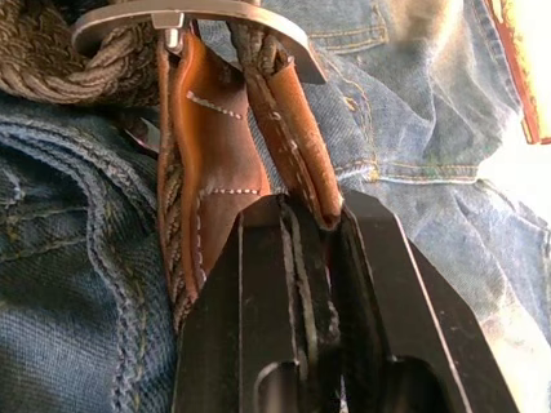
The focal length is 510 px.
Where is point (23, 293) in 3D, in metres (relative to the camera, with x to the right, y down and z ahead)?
(-0.048, 0.016, 0.094)

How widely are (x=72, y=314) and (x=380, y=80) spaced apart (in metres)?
0.203

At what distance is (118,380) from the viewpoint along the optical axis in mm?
88

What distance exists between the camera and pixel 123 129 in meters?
0.109

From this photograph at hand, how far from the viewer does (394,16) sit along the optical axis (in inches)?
11.38

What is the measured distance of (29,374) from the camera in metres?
0.090

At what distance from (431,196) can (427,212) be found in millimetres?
10

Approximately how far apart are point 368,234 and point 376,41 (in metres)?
0.217

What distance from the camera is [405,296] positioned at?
0.065 metres

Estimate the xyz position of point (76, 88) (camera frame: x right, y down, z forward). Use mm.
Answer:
(-39, -23, 98)

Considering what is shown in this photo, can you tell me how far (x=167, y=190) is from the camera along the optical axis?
0.093 metres

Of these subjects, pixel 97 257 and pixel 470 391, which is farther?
pixel 97 257

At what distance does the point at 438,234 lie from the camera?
0.253 meters

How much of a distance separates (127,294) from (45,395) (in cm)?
2.3

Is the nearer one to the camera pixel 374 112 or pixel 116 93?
pixel 116 93

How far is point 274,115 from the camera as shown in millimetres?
84

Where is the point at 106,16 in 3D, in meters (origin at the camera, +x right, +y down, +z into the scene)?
(-0.031, -0.035, 0.092)

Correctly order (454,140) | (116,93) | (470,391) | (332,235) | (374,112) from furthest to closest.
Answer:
(454,140) > (374,112) > (116,93) > (332,235) > (470,391)

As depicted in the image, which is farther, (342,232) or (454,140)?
(454,140)

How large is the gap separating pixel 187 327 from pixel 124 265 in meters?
0.036

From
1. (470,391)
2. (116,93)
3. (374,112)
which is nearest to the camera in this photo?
(470,391)

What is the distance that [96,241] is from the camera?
0.308 ft

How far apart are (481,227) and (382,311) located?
259mm
